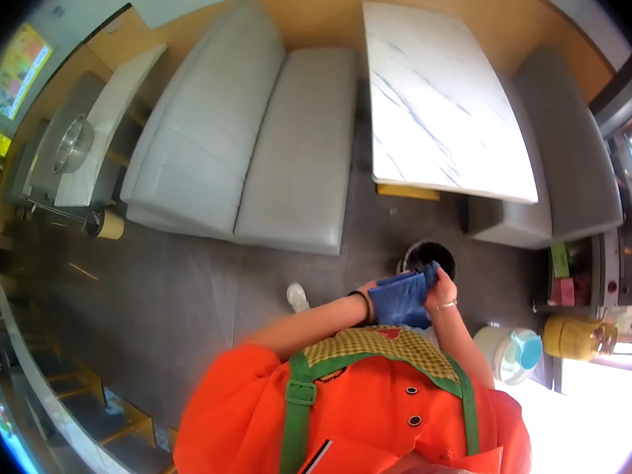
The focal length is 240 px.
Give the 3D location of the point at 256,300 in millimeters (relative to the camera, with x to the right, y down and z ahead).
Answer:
(-328, 350, 1282)

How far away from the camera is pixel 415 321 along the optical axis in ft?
1.755

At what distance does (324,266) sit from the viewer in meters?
1.267

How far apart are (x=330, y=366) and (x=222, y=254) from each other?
4.039 feet

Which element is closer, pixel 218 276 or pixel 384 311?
pixel 384 311

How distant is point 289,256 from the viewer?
123.7 centimetres

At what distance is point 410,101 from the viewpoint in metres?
0.664

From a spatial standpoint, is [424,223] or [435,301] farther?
[424,223]

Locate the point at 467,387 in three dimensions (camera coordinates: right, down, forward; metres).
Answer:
(0.171, 0.168, 0.192)

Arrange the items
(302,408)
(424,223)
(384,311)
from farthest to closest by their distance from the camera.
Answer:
(424,223) > (384,311) > (302,408)

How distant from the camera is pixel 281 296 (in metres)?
1.260

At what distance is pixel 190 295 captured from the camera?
1.412 m

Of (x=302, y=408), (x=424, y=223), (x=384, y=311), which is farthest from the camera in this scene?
(x=424, y=223)

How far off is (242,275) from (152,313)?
1.034 meters

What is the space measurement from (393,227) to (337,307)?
98.5 centimetres

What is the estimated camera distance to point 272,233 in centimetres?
96.9

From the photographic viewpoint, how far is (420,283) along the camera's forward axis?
1.438ft

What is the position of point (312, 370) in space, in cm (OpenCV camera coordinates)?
(-0.4, 13.2, 21.5)

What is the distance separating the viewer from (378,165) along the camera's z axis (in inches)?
24.92

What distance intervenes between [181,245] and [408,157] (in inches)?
55.79

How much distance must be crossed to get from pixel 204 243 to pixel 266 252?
1.402 feet

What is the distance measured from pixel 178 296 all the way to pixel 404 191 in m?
1.580
